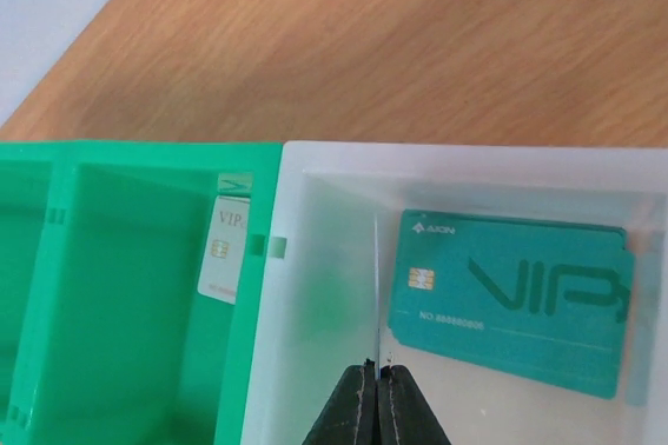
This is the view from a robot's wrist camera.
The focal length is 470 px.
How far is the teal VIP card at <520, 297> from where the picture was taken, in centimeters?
The teal VIP card at <520, 297> is at a depth of 17.8 cm.

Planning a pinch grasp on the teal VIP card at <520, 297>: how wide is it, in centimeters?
The teal VIP card at <520, 297> is approximately 5.9 cm in width.

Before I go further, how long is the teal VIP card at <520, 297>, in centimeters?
The longest visible dimension of the teal VIP card at <520, 297> is 9.0 cm.

